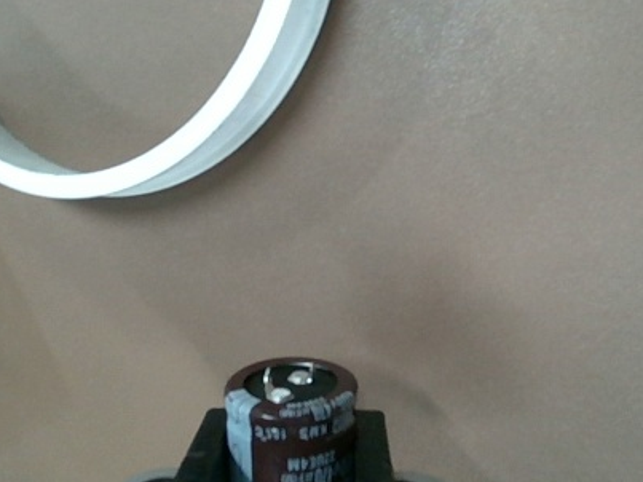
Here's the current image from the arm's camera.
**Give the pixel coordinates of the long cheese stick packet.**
I don't see any long cheese stick packet in this image.

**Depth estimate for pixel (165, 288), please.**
20.5 centimetres.

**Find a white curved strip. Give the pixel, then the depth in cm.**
(241, 101), 16.6 centimetres

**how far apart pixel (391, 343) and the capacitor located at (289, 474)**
6.1 centimetres.

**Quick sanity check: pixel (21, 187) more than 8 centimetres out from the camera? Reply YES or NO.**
YES.

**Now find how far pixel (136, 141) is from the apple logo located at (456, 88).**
This photo doesn't show any apple logo.

